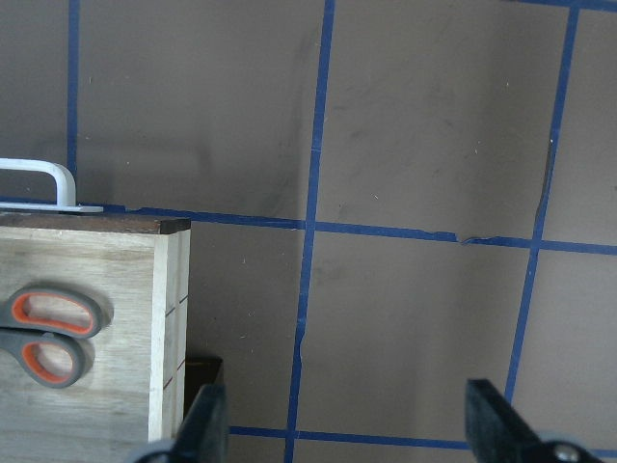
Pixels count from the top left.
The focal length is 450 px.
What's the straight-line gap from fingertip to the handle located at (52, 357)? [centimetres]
29.5 cm.

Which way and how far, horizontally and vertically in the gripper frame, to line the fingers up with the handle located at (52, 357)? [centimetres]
Left 21.9 cm, down 6.1 cm.

